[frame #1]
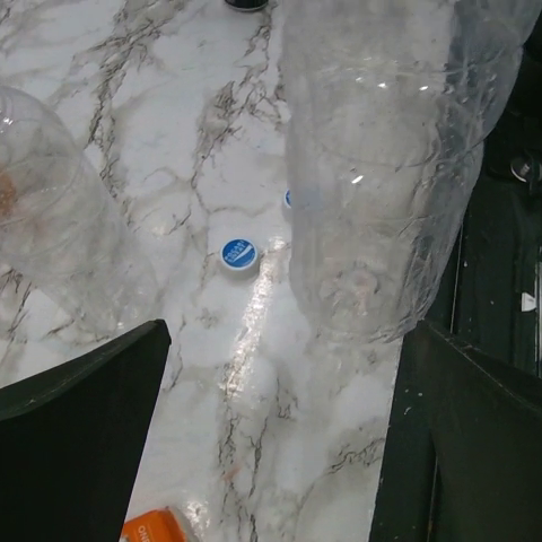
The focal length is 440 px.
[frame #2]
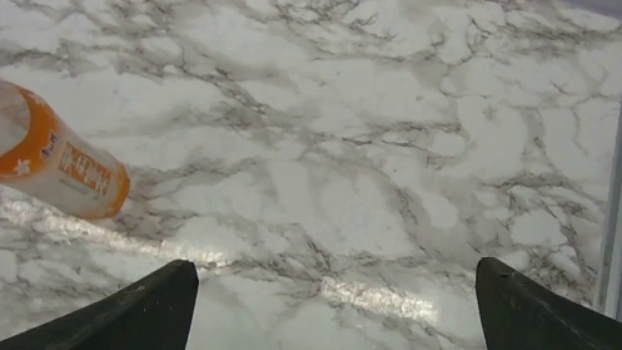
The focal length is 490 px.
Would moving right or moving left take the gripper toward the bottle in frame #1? left
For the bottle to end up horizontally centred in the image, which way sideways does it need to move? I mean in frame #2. right
